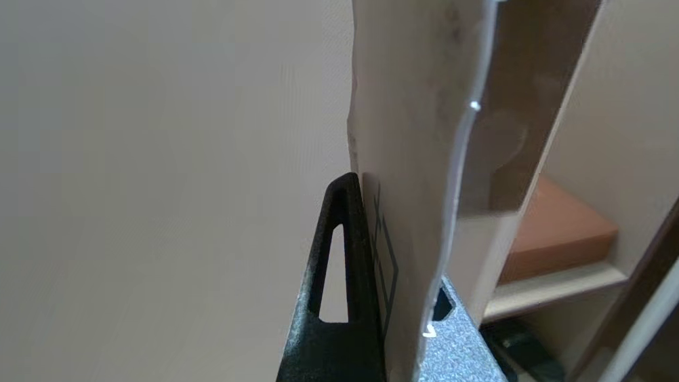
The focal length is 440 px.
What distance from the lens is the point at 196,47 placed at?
7.21 inches

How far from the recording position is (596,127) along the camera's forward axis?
93.0 cm

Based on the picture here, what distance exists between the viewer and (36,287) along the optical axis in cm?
20.9

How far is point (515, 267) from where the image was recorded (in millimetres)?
805

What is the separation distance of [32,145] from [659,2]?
98.5 centimetres

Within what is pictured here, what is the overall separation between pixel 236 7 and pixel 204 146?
2.48 inches

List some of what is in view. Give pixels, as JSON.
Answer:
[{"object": "sign", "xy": [417, 126]}]

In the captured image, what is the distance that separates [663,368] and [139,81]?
152.3 centimetres

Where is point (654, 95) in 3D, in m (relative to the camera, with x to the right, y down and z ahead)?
(0.576, -0.174, 0.824)

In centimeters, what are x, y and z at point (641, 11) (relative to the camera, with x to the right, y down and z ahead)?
(55.2, -32.9, 82.8)

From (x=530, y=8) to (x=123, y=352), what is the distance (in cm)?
28.3

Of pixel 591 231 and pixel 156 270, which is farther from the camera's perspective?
pixel 591 231

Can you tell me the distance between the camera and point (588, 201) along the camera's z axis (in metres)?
0.965

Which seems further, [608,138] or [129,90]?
[608,138]

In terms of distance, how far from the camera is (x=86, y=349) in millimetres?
238

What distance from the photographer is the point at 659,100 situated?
32.19 inches

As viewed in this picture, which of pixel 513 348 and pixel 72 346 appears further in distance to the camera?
pixel 513 348

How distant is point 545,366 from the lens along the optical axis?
3.480ft
